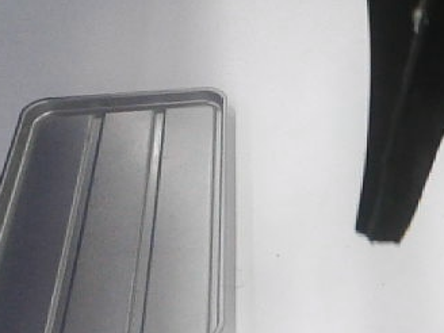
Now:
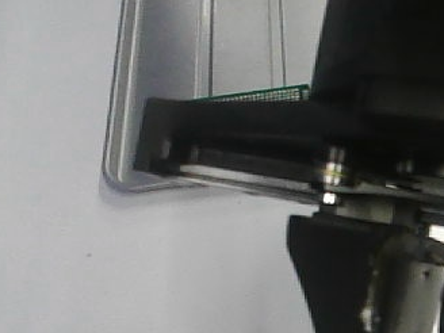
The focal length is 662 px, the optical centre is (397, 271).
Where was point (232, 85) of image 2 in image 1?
[96, 268]
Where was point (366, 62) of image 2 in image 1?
moved
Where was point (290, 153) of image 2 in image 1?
moved
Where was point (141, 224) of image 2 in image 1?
out of view
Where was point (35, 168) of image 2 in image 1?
out of view
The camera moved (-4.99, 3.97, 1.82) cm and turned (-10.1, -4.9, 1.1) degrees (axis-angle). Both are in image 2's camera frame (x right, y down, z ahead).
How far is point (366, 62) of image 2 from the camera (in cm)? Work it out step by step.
In image 1: it moved, so can't triangulate
Estimated depth ~ 11.8 cm
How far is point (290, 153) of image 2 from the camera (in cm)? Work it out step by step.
In image 1: it moved, so can't triangulate
Estimated depth ~ 13.4 cm
